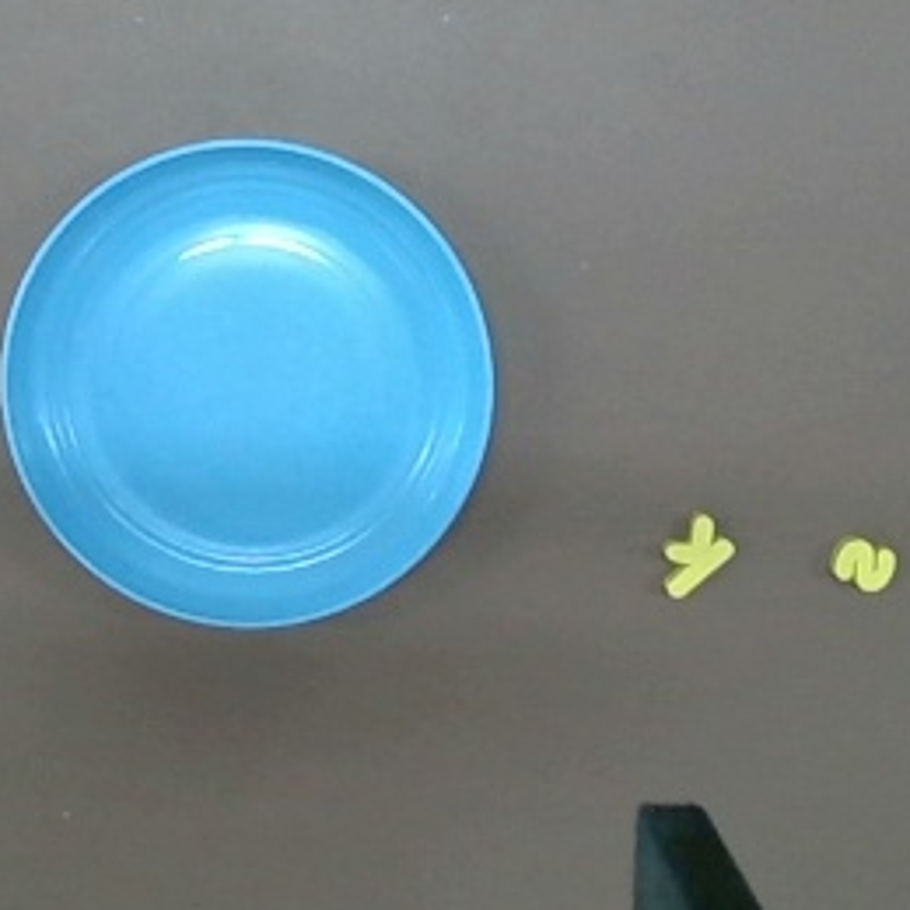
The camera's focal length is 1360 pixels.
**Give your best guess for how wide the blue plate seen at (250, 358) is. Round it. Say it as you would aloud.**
Twenty centimetres.

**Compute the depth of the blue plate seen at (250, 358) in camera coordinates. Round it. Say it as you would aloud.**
Fifty-six centimetres.

